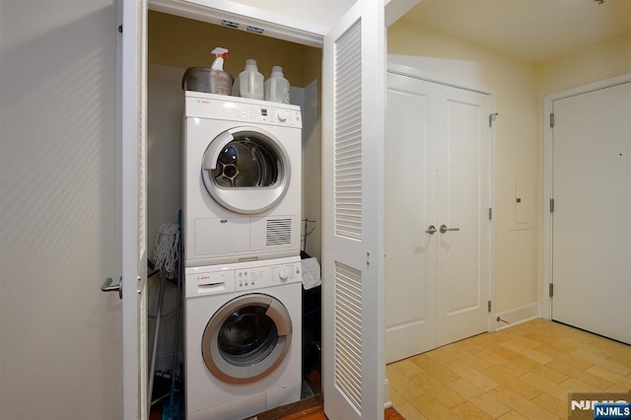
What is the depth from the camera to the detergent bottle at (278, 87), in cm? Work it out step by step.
Opposite edges: (277, 65), (277, 102)
Physical size across the view ≈ 21.8 cm
Size in the image = 102 − 65 = 37 px
Focal length ≈ 290 px
Distance from the camera = focal length × physical size ÷ size in the image = 290 × 21.8 ÷ 37 = 170.9 cm
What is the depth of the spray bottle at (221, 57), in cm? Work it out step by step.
Opposite edges: (220, 47), (220, 70)
Physical size across the view ≈ 12.8 cm
Size in the image = 70 − 47 = 23 px
Distance from the camera = focal length × physical size ÷ size in the image = 290 × 12.8 ÷ 23 = 161.4 cm
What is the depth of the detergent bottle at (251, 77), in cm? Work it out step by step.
Opposite edges: (251, 59), (251, 98)
Physical size across the view ≈ 22.8 cm
Size in the image = 98 − 59 = 39 px
Distance from the camera = focal length × physical size ÷ size in the image = 290 × 22.8 ÷ 39 = 169.5 cm
